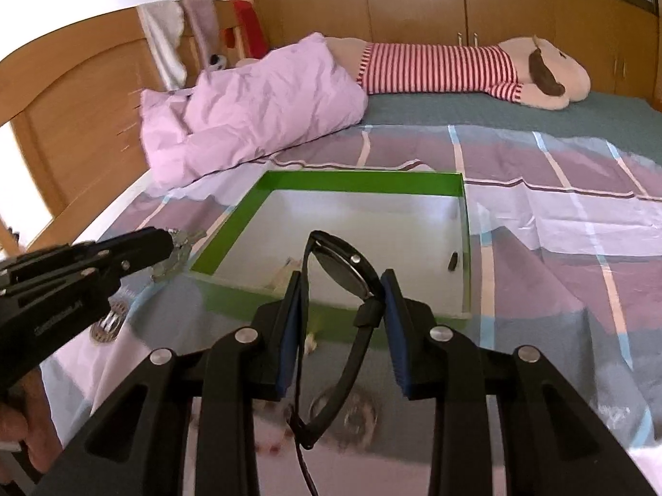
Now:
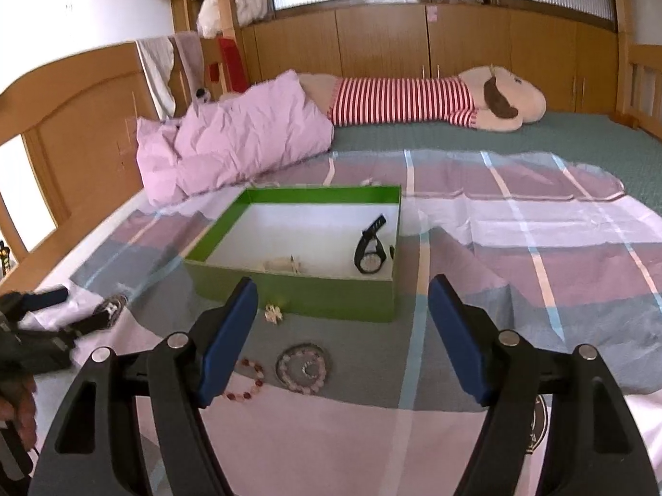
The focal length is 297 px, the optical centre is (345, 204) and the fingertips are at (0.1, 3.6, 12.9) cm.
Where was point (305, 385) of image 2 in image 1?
[349, 441]
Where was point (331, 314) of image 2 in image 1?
[379, 345]
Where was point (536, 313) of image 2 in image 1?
[610, 341]
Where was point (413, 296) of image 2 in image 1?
[478, 319]
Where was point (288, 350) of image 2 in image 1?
[325, 393]
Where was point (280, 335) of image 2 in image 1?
[313, 371]
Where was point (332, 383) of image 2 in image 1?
[383, 438]
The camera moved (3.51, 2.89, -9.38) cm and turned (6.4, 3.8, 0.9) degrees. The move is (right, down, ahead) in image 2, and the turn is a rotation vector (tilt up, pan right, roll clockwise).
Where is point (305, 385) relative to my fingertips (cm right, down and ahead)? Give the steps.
Match in image 1: (349, 441)
Lens distortion: too large to triangulate
Estimated depth ≈ 25.9 cm
Right of the camera ≈ -4.1 cm
Down from the camera ≈ 18.5 cm
Offset = (right, down, depth) - fingertips = (-4.1, 18.5, 25.9) - (0.1, 3.6, 12.9) = (-4.2, 14.9, 13.0) cm
If I closed now, would that point be between the fingertips? no
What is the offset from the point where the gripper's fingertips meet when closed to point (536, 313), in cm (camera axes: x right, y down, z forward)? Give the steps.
Match in image 1: (610, 341)
Lens distortion: too large to triangulate
Estimated depth ≈ 26.0 cm
Right of the camera ≈ 21.0 cm
Down from the camera ≈ 12.0 cm
Offset = (right, down, depth) - fingertips = (21.0, 12.0, 26.0) - (0.1, 3.6, 12.9) = (20.9, 8.4, 13.1) cm
If I closed now, would that point be between the fingertips? no
